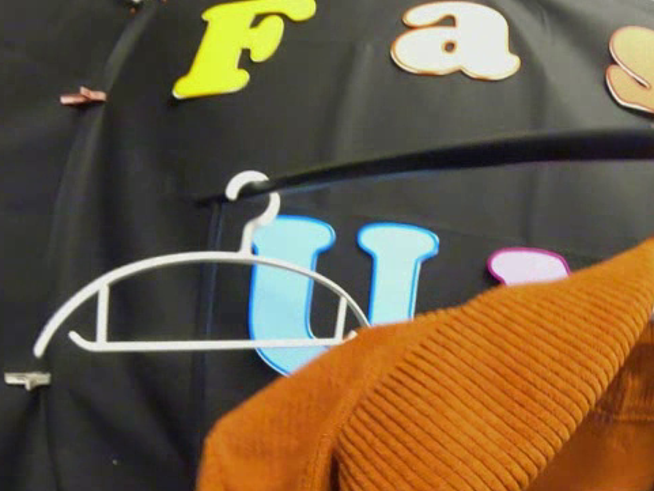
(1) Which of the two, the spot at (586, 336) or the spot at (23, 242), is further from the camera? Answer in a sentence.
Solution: Seen from the camera, of the spot at (586, 336) and the spot at (23, 242) the further one is the spot at (23, 242).
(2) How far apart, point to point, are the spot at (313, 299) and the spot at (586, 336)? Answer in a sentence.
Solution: The spot at (313, 299) and the spot at (586, 336) are 60.9 cm apart.
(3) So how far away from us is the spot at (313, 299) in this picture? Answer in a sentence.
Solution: Relative to the camera, the spot at (313, 299) sits at a depth of 70.3 cm.
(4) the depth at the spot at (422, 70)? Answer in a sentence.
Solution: From where the picture was taken, the spot at (422, 70) is about 72.4 cm away.
